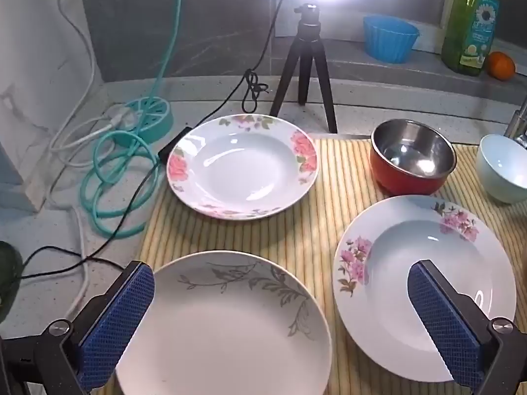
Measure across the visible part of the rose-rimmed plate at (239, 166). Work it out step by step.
True size ≈ 17.1 cm
Edges: (167, 167), (317, 167)
Size in the image = 317 - 167 = 150 px
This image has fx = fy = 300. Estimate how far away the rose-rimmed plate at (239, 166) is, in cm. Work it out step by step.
Distance from the camera = focal length * true size / size in the image = 300 * 17.1 / 150 = 34.2 cm
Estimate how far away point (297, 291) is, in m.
0.24
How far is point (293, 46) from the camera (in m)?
0.40
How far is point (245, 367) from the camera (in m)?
0.21
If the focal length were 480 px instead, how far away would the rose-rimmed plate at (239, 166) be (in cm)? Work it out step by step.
Distance from the camera = focal length * true size / size in the image = 480 * 17.1 / 150 = 54.7 cm
